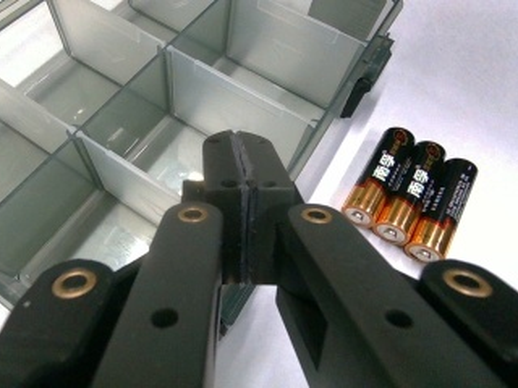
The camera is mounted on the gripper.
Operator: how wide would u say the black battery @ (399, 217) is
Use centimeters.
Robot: About 1.2 centimetres
